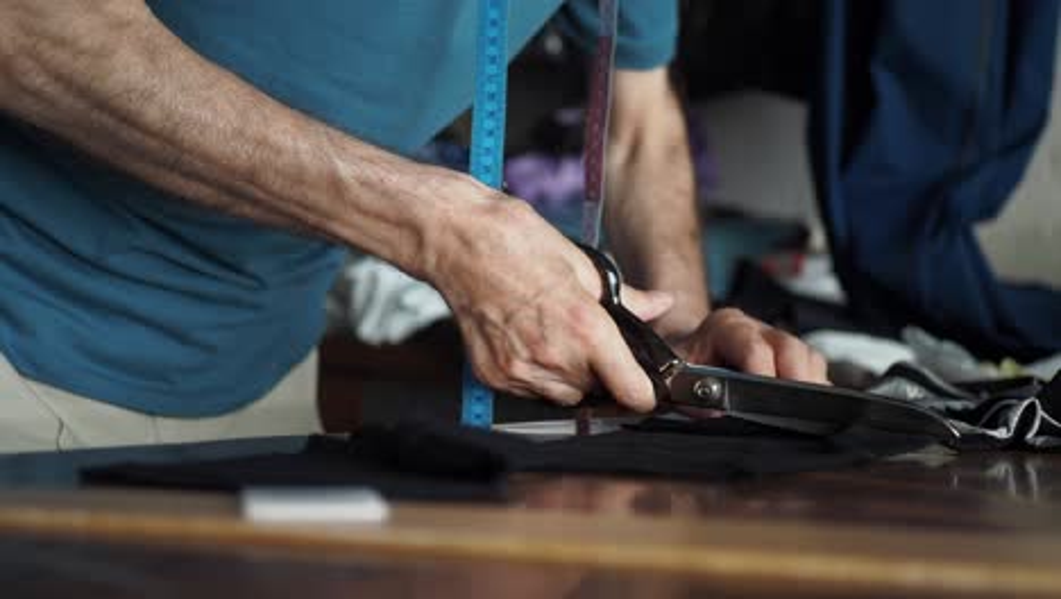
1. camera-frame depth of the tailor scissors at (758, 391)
I'd say 162.1 centimeters.
